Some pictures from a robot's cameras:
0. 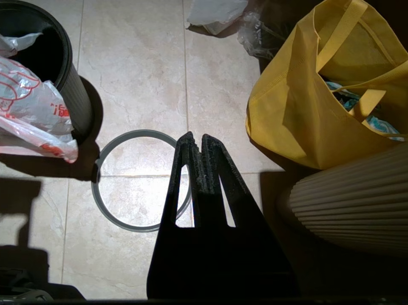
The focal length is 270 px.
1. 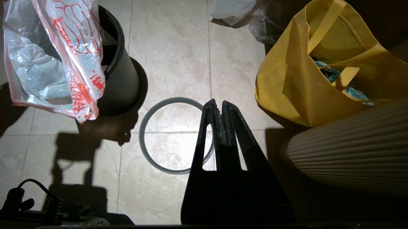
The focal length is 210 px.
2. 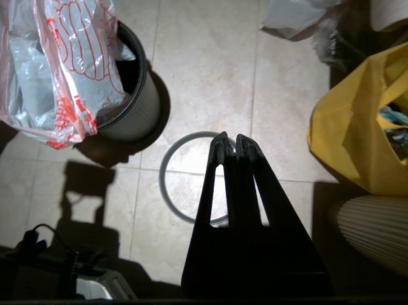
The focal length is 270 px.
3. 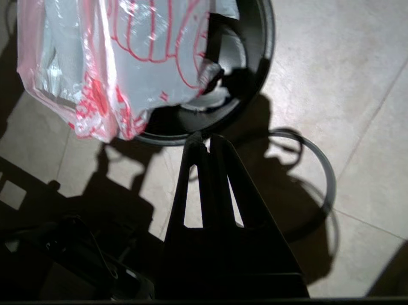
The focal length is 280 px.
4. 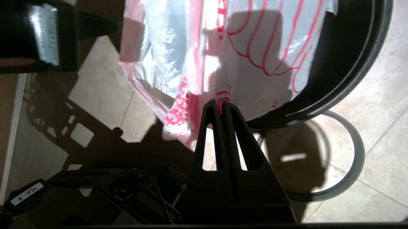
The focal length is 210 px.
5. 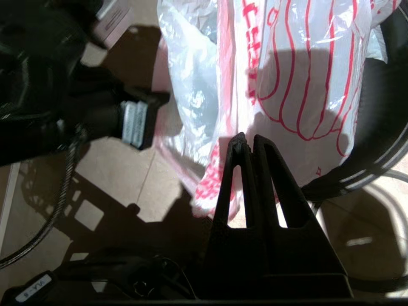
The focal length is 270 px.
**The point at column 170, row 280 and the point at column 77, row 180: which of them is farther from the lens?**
point at column 77, row 180

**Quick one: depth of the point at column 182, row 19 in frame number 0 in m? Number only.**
0.816

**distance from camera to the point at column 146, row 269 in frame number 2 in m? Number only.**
0.735

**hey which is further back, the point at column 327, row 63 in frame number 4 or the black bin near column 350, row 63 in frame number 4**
point at column 327, row 63 in frame number 4

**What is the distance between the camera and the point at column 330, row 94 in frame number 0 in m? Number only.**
0.419

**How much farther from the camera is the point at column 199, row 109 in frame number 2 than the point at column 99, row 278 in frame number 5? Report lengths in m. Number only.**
0.337

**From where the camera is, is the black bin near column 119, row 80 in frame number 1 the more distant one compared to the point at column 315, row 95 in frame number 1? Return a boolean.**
true

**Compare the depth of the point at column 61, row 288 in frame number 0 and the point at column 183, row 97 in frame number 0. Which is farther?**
point at column 183, row 97 in frame number 0

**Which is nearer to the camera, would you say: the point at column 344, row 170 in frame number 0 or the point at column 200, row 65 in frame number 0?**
point at column 344, row 170 in frame number 0

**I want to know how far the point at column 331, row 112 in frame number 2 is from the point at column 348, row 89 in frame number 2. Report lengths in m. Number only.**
0.080

